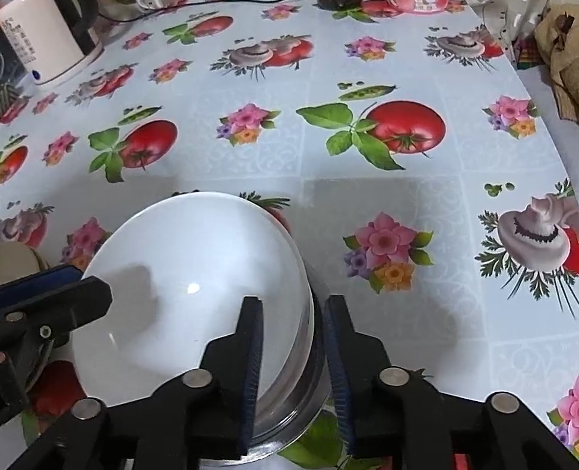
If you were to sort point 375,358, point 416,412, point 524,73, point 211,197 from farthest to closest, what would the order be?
point 524,73, point 211,197, point 375,358, point 416,412

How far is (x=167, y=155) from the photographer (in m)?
0.320

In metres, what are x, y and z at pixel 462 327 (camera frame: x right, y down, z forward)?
(0.102, 0.056, 0.194)

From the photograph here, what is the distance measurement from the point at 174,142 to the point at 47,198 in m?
0.159

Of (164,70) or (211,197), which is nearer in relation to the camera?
(211,197)

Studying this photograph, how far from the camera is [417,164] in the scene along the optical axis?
26.2cm

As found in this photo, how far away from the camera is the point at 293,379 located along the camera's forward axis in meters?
0.129

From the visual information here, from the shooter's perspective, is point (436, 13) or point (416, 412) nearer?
point (416, 412)

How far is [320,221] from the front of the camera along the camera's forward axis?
0.829 ft

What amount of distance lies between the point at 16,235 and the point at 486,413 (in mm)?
416

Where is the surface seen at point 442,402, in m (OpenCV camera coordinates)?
(0.033, 0.037, 0.069)

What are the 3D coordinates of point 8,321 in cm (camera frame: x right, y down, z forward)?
(-9.6, 3.2, 9.6)

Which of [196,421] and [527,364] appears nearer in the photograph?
[196,421]

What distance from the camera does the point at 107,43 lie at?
1.738 feet

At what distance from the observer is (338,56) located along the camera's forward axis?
1.175ft

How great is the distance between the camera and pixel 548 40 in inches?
16.99

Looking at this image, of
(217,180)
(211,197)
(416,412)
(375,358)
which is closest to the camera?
(416,412)

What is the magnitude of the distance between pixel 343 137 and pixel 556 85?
0.445 m

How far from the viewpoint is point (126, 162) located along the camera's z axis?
1.077ft

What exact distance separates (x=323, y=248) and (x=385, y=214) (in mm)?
49

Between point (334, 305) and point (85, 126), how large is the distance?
0.410m

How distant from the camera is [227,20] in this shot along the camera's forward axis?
46.7 cm

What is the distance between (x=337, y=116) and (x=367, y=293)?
16.4 cm
